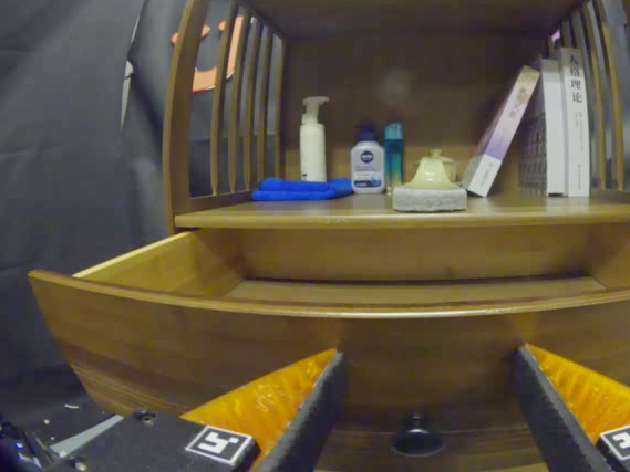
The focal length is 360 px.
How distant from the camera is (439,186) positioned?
330 millimetres

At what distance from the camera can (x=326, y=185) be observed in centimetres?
55.7

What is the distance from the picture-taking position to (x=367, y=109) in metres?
0.658

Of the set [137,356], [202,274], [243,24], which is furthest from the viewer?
[243,24]

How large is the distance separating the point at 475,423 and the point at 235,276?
39.0 centimetres

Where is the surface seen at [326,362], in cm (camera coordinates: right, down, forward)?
(0.2, 6.2, 15.0)

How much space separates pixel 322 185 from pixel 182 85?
0.276 meters

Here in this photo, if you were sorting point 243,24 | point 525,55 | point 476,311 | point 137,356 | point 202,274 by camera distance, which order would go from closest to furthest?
point 476,311, point 137,356, point 202,274, point 243,24, point 525,55

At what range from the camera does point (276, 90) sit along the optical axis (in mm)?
685

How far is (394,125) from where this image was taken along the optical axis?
0.602m

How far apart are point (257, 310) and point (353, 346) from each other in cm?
4.7

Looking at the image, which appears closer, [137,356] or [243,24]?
[137,356]

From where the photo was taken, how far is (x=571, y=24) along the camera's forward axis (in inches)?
14.88

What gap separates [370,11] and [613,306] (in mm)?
636

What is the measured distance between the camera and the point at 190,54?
0.380 metres

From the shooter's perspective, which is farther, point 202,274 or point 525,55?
point 525,55

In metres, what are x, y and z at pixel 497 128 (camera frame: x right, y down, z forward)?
(0.255, -0.181, 0.453)

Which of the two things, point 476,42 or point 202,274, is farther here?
point 476,42

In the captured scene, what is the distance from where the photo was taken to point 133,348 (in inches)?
7.64

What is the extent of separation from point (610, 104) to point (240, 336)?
0.497m

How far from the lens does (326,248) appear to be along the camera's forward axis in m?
0.466

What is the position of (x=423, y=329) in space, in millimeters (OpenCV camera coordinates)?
(43, 46, 142)

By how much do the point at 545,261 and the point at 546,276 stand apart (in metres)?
0.026
